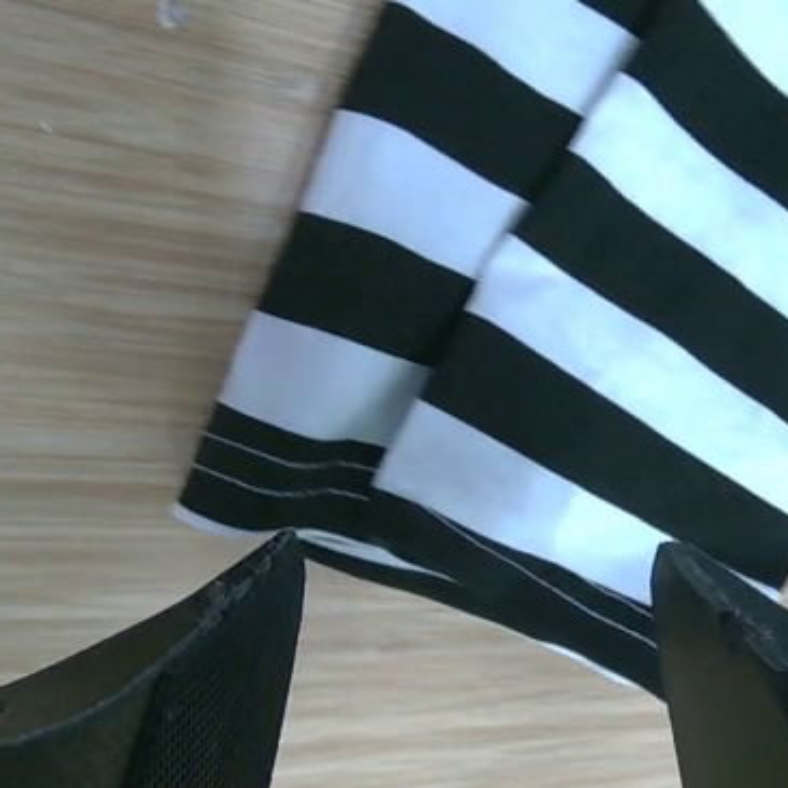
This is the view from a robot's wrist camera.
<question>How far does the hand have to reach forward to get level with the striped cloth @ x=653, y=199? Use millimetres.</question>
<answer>Approx. 76 millimetres</answer>
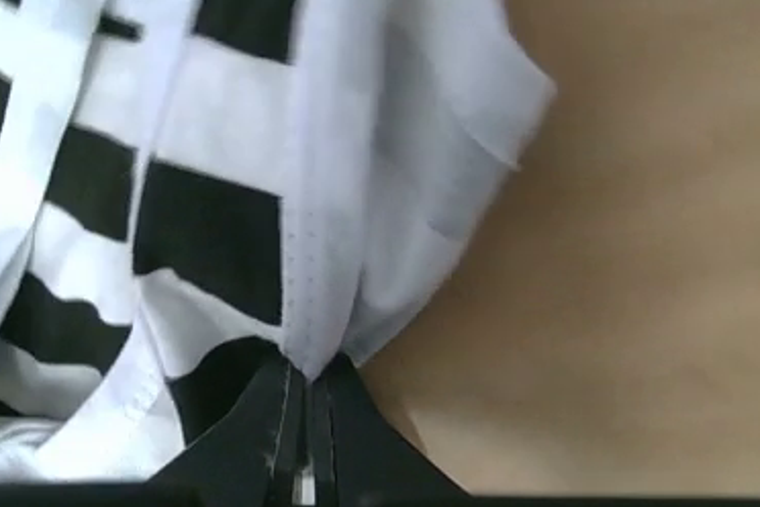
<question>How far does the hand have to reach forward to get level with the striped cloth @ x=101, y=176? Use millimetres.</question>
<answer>Approx. 28 millimetres</answer>
